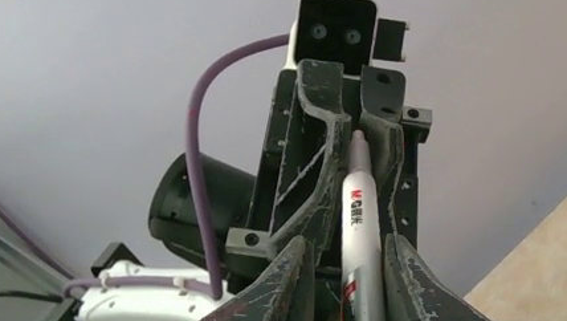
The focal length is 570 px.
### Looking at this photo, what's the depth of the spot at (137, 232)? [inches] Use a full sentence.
The spot at (137, 232) has a depth from the camera of 31.4 inches.

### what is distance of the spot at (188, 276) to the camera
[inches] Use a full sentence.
The distance between the lens and the spot at (188, 276) is 18.0 inches.

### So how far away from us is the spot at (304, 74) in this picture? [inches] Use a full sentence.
The spot at (304, 74) lies at roughly 10.4 inches from the camera.

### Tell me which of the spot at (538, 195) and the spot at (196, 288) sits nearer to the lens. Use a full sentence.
Of the spot at (538, 195) and the spot at (196, 288), the camera is closer to the spot at (196, 288).

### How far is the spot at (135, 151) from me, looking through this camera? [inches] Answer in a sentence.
The distance between the camera and the spot at (135, 151) comes out to 30.1 inches.

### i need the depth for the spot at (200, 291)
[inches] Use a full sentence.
The distance between the lens and the spot at (200, 291) is 17.4 inches.

